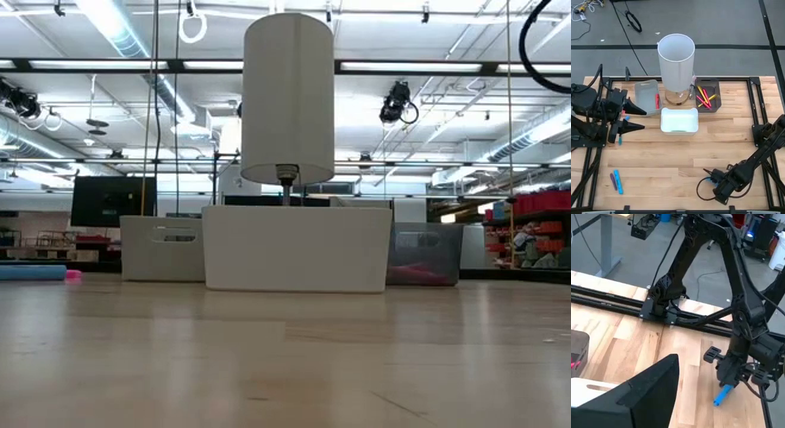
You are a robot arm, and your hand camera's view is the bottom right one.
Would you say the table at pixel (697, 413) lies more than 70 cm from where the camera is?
no

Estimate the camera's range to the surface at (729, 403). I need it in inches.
23.9

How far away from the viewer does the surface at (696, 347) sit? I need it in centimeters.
75.1

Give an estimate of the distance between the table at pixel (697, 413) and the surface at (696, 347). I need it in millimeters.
237

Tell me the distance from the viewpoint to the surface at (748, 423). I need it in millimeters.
566

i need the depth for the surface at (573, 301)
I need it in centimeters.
80.7

